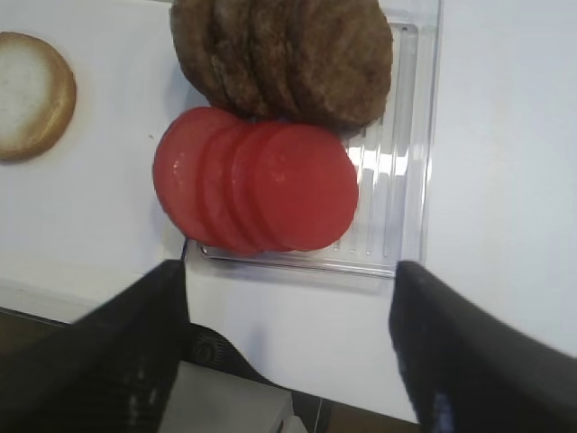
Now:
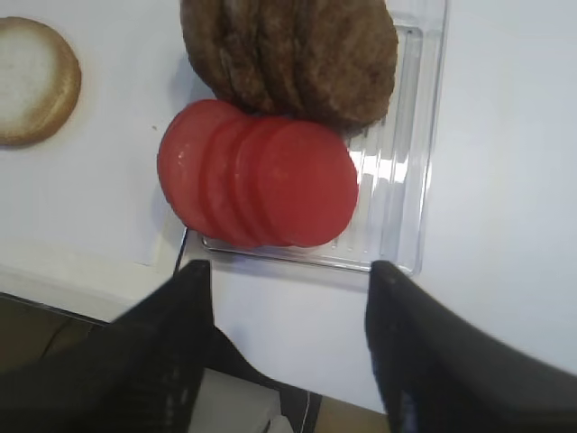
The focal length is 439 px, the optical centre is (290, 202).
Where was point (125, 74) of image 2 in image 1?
[120, 84]
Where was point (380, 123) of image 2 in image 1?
[378, 122]
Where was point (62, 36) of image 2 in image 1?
[56, 49]
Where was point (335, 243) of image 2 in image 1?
[337, 245]
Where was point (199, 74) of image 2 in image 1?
[192, 82]
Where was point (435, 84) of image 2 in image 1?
[432, 80]
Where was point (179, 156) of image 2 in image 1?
[175, 165]
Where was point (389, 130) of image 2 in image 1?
[387, 128]
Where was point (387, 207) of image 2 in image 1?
[388, 207]
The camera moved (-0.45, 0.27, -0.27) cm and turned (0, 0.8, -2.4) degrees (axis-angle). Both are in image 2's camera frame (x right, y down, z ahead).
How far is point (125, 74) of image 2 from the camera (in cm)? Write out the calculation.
Same point in image 1: (120, 84)
Lens distortion: small
Corrected for the turn = (120, 84) rotated by (0, -0.8, 2.4) degrees = (118, 76)
Parallax in x = 118 − 125 = -7 px, too small to triangulate
Estimated depth ≈ 33.4 cm
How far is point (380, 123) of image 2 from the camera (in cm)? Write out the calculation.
Same point in image 1: (378, 122)
Lens distortion: small
Corrected for the turn = (378, 122) rotated by (0, -0.8, 2.4) degrees = (375, 126)
Parallax in x = 375 − 380 = -5 px, too small to triangulate
Estimated depth ≈ 31.5 cm
